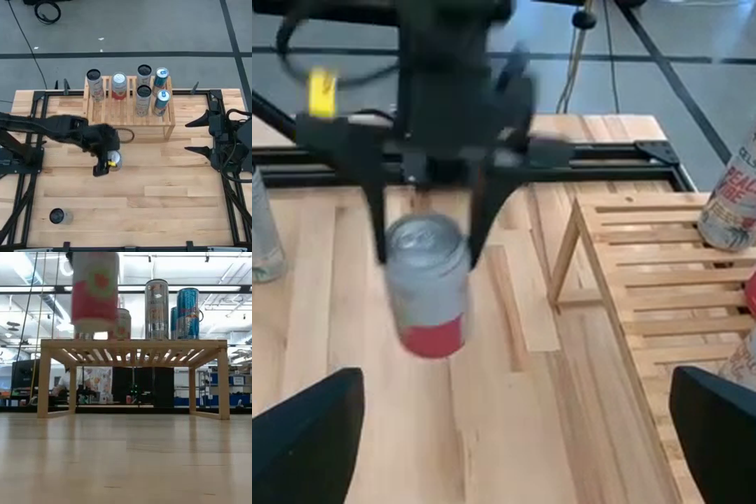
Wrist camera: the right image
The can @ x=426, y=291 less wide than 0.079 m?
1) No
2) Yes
2)
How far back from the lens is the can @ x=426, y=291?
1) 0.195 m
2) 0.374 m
2)
